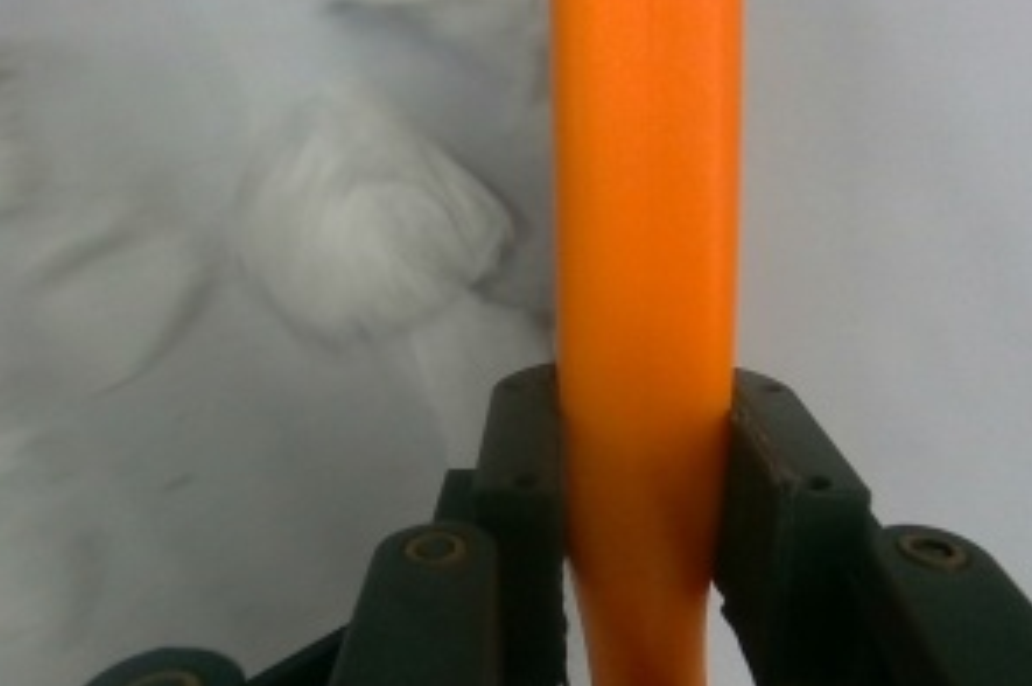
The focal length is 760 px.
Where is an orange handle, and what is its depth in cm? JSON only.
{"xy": [645, 19], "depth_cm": 7.9}
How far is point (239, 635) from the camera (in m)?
0.152
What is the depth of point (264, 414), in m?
0.150
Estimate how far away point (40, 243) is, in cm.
14.1
